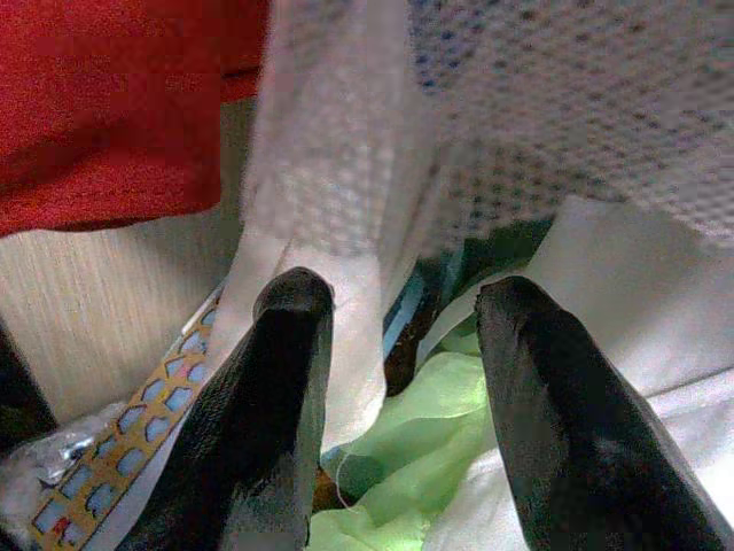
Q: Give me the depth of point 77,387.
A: The estimated depth of point 77,387 from the camera is 0.520 m.
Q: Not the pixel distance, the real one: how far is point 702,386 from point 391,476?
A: The 3D distance between point 702,386 and point 391,476 comes to 0.239 m.
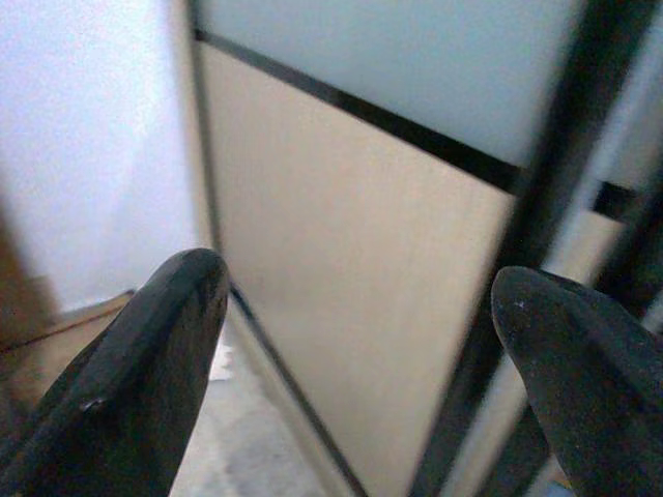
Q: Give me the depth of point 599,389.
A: The estimated depth of point 599,389 from the camera is 0.065 m.
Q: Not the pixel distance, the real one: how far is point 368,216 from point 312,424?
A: The 3D distance between point 368,216 and point 312,424 comes to 0.498 m.
